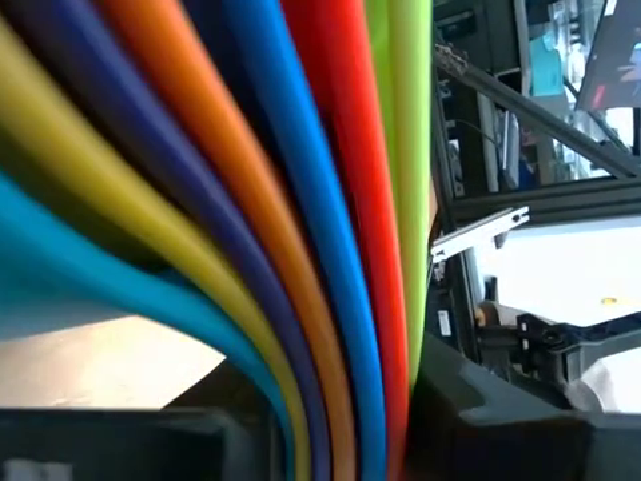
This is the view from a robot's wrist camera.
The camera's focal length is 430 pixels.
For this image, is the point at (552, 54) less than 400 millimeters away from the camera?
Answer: No.
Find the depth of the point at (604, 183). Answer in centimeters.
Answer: 56 centimeters, roughly.
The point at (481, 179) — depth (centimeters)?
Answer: Depth: 92 centimeters.
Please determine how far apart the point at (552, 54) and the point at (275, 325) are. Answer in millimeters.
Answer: That's roughly 1190 millimeters.
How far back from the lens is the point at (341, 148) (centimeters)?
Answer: It's about 6 centimeters away.
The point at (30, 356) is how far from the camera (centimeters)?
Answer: Its depth is about 10 centimeters.
